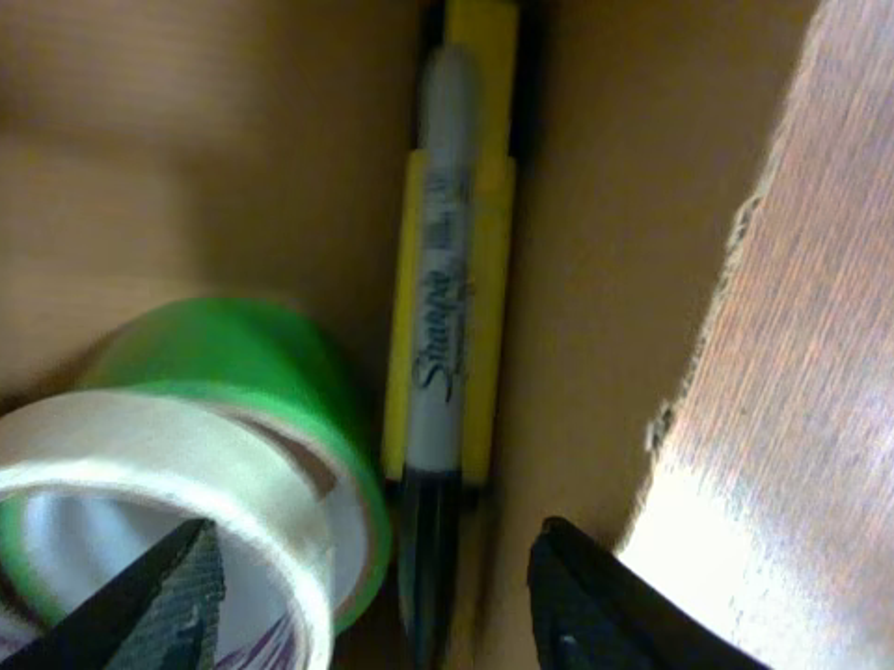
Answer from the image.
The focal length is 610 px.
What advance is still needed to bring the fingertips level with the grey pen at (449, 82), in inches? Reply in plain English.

Measured along the approach axis, the fingertips are short of the grey pen at (449, 82) by 2.6 inches.

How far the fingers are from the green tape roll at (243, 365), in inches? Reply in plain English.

The straight-line distance between the gripper tips and the green tape roll at (243, 365) is 2.4 inches.

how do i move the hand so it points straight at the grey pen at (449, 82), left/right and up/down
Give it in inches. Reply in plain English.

To aim the arm at the grey pen at (449, 82), jog it 0.5 inches right and 2.5 inches up.

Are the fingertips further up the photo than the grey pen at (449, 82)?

No.

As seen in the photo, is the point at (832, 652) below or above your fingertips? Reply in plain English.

In the photo, the point at (832, 652) is below the fingertips.

